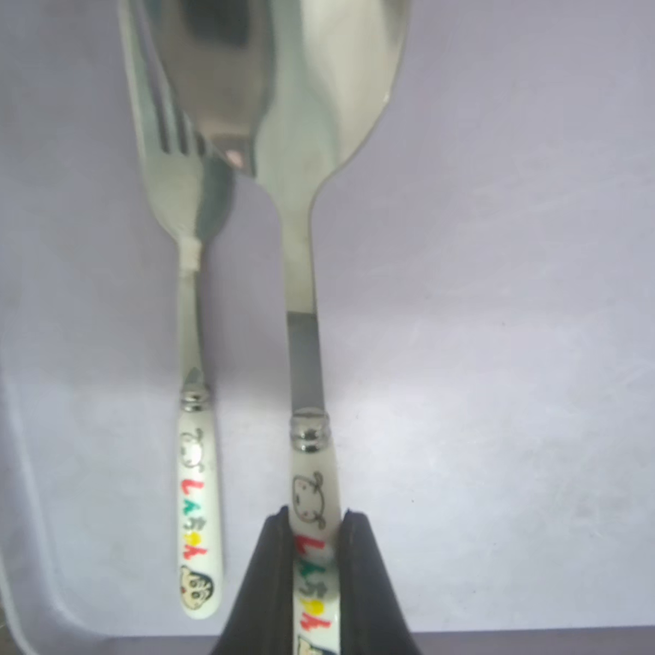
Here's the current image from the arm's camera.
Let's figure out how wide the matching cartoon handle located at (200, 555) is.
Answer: 0.5 in.
